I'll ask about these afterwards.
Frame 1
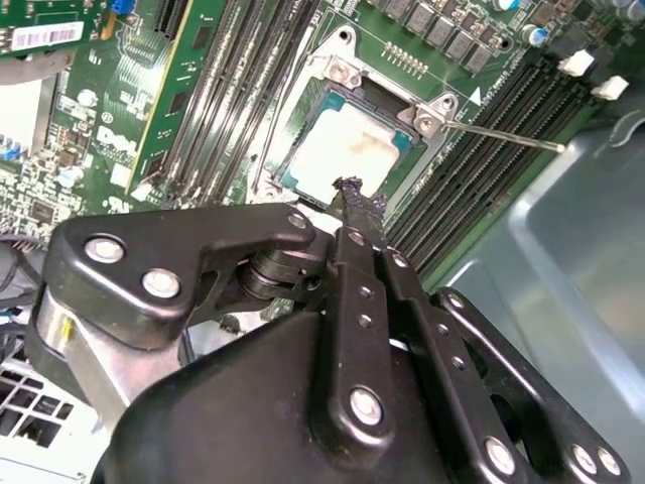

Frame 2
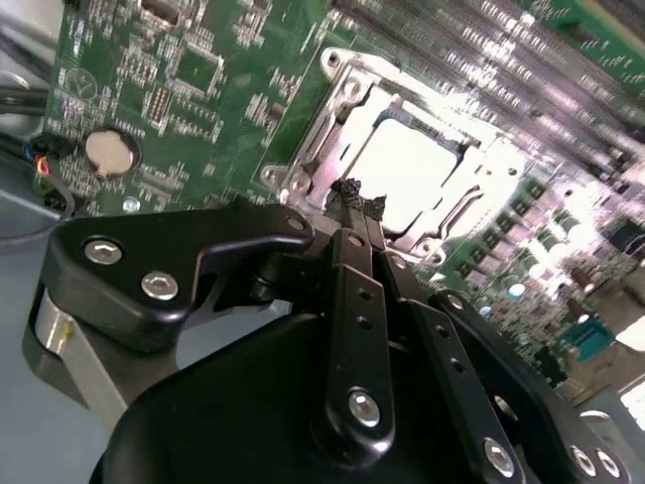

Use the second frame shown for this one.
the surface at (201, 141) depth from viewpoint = 6.8 in
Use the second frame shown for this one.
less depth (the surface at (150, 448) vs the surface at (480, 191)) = the surface at (150, 448)
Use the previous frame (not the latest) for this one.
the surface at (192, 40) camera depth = 6.0 in
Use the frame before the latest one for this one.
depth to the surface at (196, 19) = 5.8 in
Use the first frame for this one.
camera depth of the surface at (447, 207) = 8.4 in
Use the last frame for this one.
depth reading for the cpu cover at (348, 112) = 6.4 in
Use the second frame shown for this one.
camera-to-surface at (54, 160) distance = 6.6 in
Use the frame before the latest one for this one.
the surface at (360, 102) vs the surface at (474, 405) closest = the surface at (474, 405)
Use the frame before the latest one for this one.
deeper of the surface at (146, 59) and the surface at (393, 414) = the surface at (146, 59)
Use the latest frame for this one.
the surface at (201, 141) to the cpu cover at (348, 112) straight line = 2.5 in
